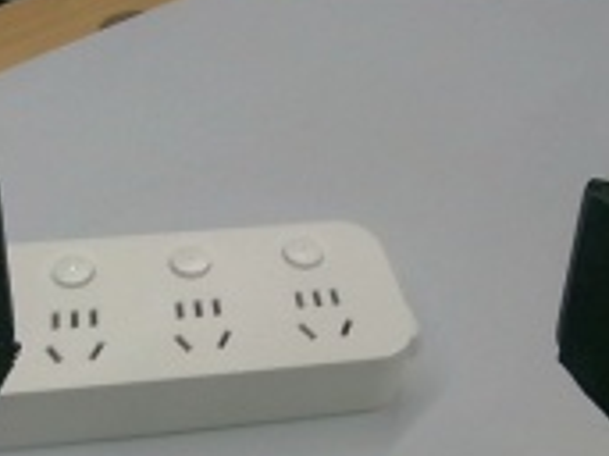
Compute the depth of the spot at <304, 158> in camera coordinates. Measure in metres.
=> 0.383 metres
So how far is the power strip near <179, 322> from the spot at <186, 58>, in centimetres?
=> 22.1 centimetres
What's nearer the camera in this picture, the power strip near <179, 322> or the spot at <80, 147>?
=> the power strip near <179, 322>
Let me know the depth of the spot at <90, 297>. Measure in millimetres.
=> 262 millimetres
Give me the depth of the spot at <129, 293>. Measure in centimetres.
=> 26.5 centimetres
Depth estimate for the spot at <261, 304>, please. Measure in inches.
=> 10.6 inches
